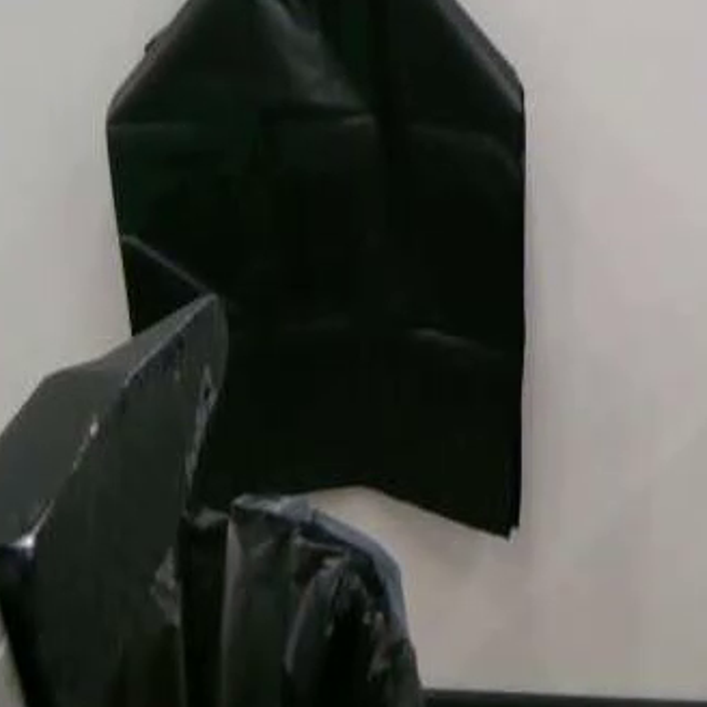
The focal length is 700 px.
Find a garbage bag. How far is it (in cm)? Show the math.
Position in the image: (315, 130)
Edge pixels: (110, 155), (522, 160)
Apparent size = √((522 − 110)² + (160 − 155)²) = 412 px
Actual size ≈ 29.2 cm
Depth = focal length × actual size / apparent size = 700 × 29.2 / 412 = 49.6 cm
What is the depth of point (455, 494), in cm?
55.0
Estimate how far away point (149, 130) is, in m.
0.497
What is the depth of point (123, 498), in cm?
8.7
